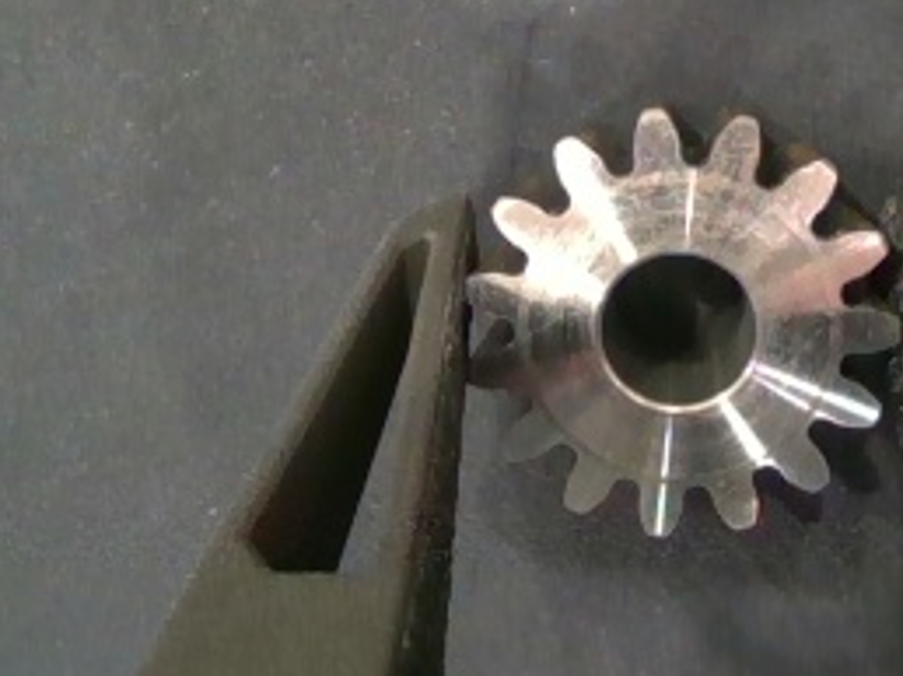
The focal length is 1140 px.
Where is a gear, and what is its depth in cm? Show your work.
Pixel: (673, 327)
Edges: (489, 329), (888, 311)
Size in the image = √((888 - 489)² + (329 - 311)²) = 399 px
Physical size ≈ 4.1 cm
Distance from the camera = focal length × physical size / size in the image = 1140 × 4.1 / 399 = 11.7 cm
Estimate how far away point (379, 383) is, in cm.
10.3
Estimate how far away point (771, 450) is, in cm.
11.5
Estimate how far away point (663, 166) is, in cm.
11.4
